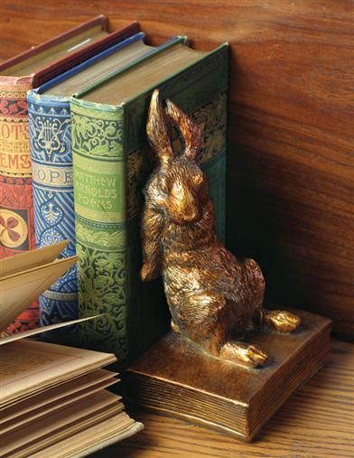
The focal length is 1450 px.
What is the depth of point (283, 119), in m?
0.992
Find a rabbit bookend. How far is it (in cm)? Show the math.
Position in the image: (210, 304)
Endpoints: (153, 93), (251, 437)
Size in the image = sqrt((251 - 153)**2 + (437 - 93)**2) = 358 px
Real size ~ 22.7 cm
Distance = focal length * real size / size in the image = 1450 * 22.7 / 358 = 91.9 cm
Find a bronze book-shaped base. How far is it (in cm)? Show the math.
Position in the image: (228, 381)
Endpoints: (128, 396), (325, 358)
Size in the image = sqrt((325 - 128)**2 + (396 - 358)**2) = 201 px
Real size ~ 12.7 cm
Distance = focal length * real size / size in the image = 1450 * 12.7 / 201 = 91.6 cm
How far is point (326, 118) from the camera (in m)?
0.973
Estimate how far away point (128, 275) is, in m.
0.922
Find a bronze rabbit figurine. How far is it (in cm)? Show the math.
Position in the image: (198, 249)
Endpoints: (152, 98), (241, 363)
Size in the image = sqrt((241 - 152)**2 + (363 - 98)**2) = 280 px
Real size ~ 17.8 cm
Distance = focal length * real size / size in the image = 1450 * 17.8 / 280 = 92.2 cm
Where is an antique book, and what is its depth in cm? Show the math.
Position in the image: (125, 182)
Endpoints: (97, 347), (173, 43)
Size in the image = sqrt((173 - 97)**2 + (347 - 43)**2) = 313 px
Real size ~ 19.9 cm
Distance = focal length * real size / size in the image = 1450 * 19.9 / 313 = 92.2 cm
